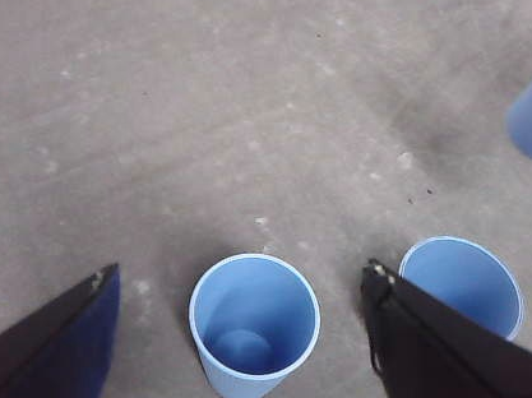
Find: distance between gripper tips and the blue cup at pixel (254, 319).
My estimate: 33.7 cm.
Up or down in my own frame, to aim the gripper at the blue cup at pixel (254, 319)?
Shift down.
